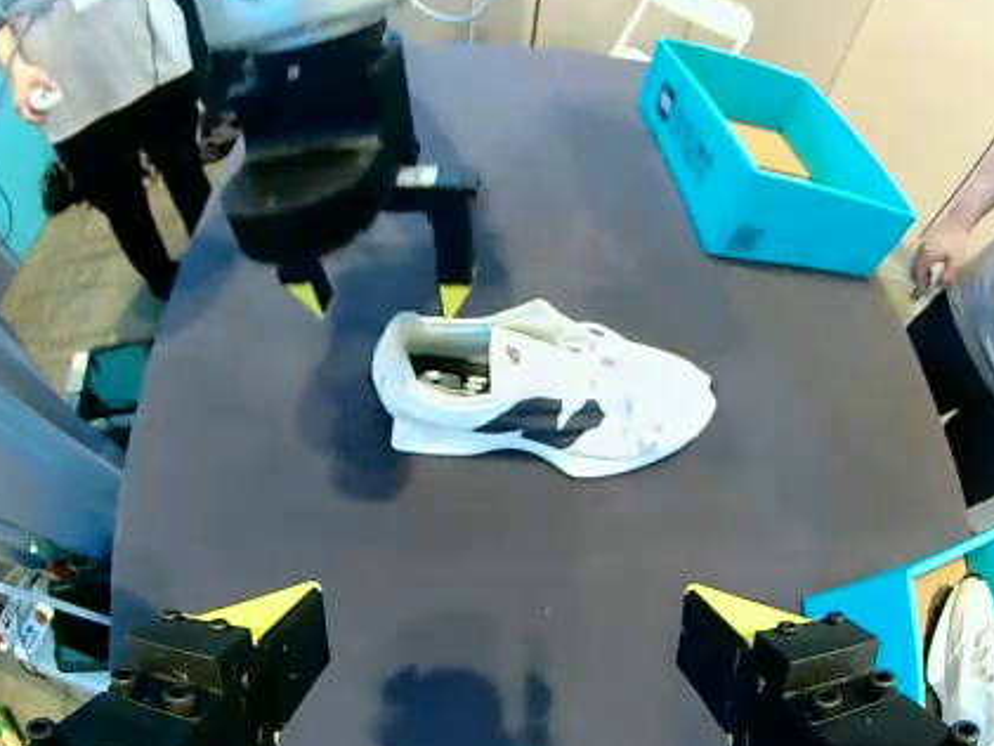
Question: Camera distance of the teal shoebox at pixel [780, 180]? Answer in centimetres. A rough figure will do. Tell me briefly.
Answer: The camera is separated from the teal shoebox at pixel [780, 180] by 44 centimetres.

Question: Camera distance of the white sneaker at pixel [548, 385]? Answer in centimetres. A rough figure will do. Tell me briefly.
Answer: The camera is separated from the white sneaker at pixel [548, 385] by 35 centimetres.

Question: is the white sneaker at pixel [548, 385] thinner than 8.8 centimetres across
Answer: No.

